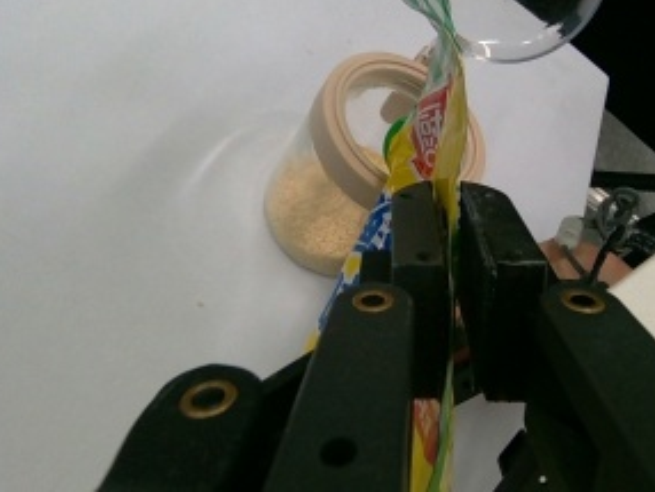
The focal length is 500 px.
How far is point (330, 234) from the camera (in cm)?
23.8
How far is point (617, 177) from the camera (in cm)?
140.2
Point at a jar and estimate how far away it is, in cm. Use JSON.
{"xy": [326, 181], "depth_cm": 21.0}
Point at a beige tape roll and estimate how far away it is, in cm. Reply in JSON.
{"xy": [376, 69], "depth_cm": 22.2}
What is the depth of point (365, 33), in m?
0.36
